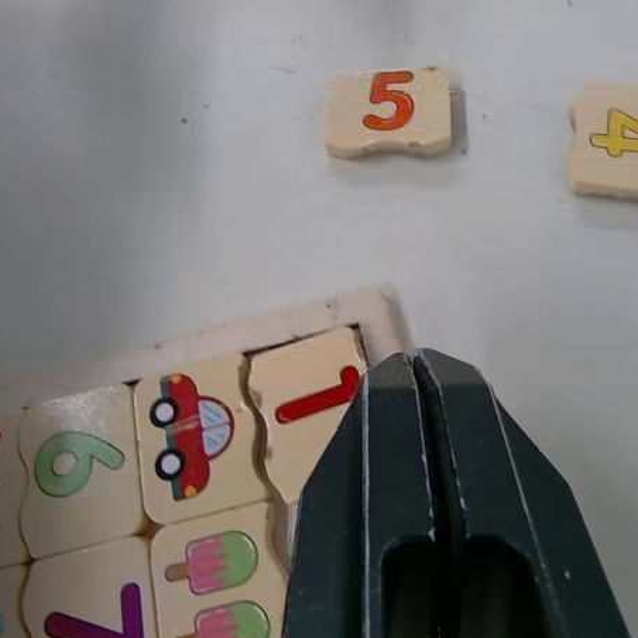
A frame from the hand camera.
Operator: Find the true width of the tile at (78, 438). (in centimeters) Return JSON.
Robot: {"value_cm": 3}
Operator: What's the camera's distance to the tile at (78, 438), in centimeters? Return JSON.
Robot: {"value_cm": 13}
